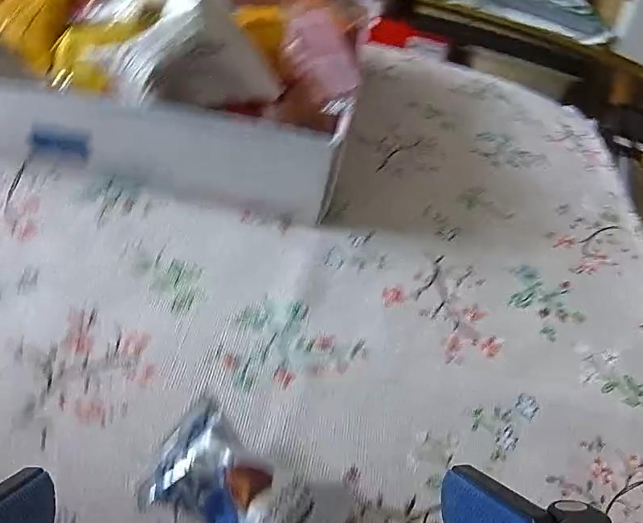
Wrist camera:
Query: Distance of the point at (115,212) from the lens?
Options: 81 cm | 46 cm | 26 cm | 15 cm
Result: 26 cm
Query: Distance of the point at (14,382) from the lens?
Options: 19 cm | 87 cm | 9 cm | 40 cm
Result: 19 cm
Query: From the point at (216,276), how far is the point at (262,75)?
Options: 10 cm | 5 cm | 1 cm | 3 cm
Result: 10 cm
Query: I'm trying to figure out how much farther back the point at (216,276) is than the point at (518,448). Any idea?
Options: 3 cm | 2 cm | 6 cm | 12 cm
Result: 3 cm
Query: How much distance separates the camera from the point at (262,75)?
Options: 13 cm | 27 cm
Result: 27 cm
